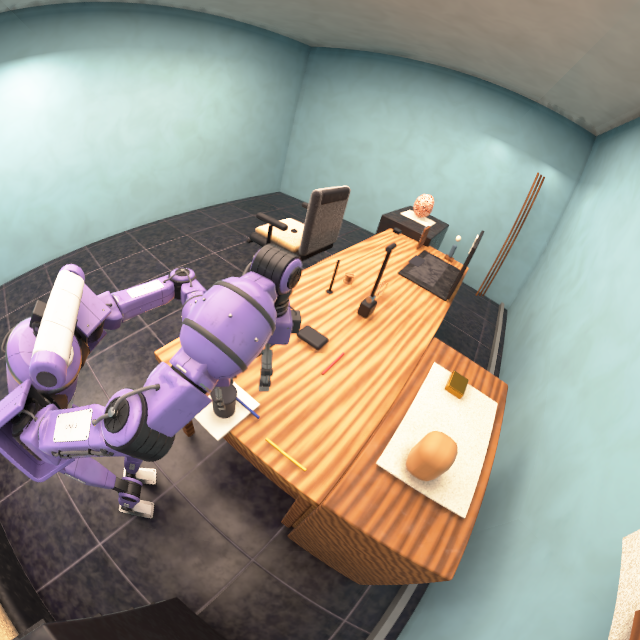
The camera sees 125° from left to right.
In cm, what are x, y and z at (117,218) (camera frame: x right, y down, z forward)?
(-259.7, -130.1, 300.0)

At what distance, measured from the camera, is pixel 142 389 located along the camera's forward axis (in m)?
0.346

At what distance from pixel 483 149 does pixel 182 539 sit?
16.210 ft

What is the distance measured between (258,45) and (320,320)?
14.150 feet

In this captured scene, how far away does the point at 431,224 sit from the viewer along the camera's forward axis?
10.036 feet

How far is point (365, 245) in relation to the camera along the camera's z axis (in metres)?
2.382

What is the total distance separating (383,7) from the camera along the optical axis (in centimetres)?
150.7

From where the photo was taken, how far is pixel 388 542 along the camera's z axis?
2.212 feet

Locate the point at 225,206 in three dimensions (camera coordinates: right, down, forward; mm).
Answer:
(-1513, -1817, 4311)

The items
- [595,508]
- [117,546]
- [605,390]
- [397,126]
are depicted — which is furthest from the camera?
[397,126]

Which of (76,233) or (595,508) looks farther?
(76,233)

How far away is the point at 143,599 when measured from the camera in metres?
0.787

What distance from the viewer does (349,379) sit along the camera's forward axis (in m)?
1.265

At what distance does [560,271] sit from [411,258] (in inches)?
64.49

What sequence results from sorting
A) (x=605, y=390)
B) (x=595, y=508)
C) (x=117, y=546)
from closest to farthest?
1. (x=595, y=508)
2. (x=605, y=390)
3. (x=117, y=546)

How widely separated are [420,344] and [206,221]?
3.446 m

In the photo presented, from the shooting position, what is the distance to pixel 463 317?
335.9cm

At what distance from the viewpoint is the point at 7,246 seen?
182.6cm

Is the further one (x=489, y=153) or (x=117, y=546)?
(x=489, y=153)

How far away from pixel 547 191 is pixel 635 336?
3.125 metres

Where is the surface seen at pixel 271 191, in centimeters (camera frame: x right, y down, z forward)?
(-92.6, -245.5, 521.0)

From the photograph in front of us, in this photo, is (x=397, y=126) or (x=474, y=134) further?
(x=397, y=126)

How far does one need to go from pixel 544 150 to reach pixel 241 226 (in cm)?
429.7
